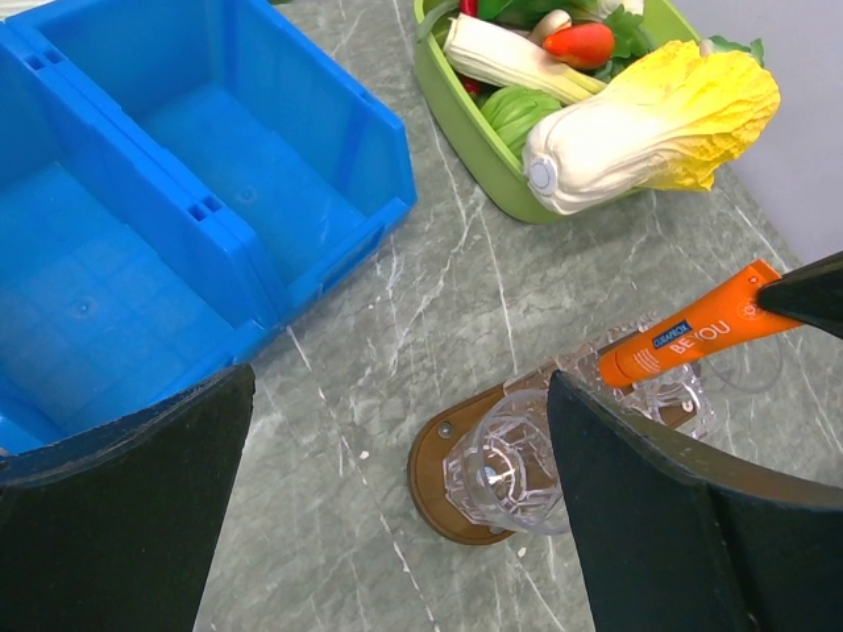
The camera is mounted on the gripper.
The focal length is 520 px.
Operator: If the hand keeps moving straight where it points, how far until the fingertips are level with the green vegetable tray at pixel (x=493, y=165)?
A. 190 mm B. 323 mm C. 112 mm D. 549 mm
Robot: B
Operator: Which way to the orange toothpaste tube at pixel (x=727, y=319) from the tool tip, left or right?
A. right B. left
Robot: A
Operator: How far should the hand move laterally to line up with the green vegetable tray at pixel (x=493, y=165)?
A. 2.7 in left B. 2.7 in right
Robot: B
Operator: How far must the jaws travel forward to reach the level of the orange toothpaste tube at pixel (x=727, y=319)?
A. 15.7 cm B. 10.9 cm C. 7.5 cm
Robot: B
